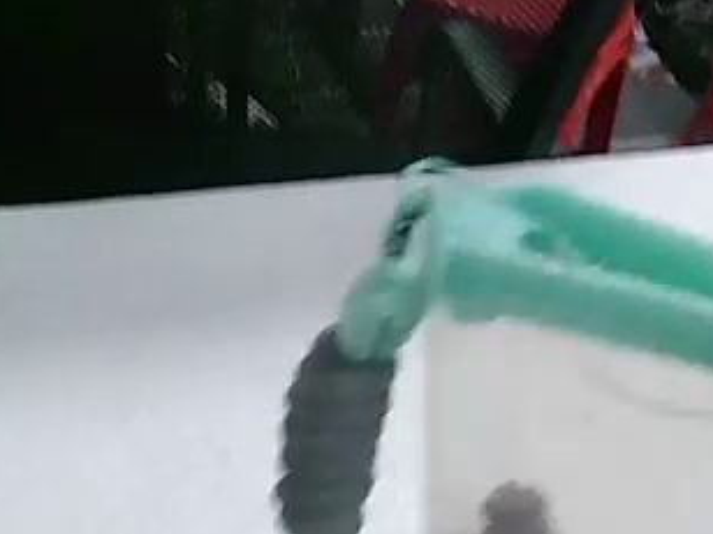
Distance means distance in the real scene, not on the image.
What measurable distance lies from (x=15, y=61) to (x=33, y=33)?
2.5cm

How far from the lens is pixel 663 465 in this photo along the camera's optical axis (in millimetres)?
425

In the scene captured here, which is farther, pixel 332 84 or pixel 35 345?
pixel 332 84

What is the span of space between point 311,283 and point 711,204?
0.21 meters

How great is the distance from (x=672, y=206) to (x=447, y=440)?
20.4cm

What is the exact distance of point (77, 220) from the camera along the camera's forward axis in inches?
19.92

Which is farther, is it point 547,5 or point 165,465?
point 547,5

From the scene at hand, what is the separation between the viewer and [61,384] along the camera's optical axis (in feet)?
1.39

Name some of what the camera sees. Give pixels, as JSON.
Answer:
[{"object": "pull cord", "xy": [329, 440]}]

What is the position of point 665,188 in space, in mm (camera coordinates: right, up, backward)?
(156, 39, -570)

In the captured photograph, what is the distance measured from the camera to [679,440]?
436 mm

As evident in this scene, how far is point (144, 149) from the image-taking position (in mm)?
688

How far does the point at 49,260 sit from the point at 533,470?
238mm

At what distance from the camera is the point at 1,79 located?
64.3 cm

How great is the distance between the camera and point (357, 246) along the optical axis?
1.670 feet

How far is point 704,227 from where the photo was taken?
54.7 cm

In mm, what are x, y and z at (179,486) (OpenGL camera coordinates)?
(-67, -84, -389)

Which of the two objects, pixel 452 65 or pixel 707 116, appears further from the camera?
pixel 707 116
